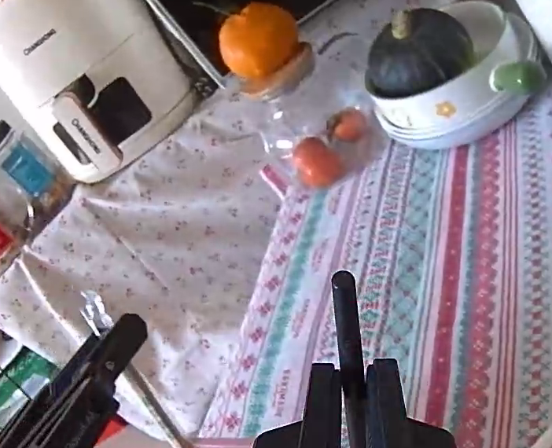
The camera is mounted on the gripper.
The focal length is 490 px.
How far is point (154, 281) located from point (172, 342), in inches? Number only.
3.7

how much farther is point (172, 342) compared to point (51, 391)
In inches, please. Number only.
21.8

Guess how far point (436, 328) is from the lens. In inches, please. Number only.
16.0

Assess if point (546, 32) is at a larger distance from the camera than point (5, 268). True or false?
False

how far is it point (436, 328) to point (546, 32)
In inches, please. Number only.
10.7

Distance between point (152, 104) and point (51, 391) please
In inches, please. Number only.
20.8

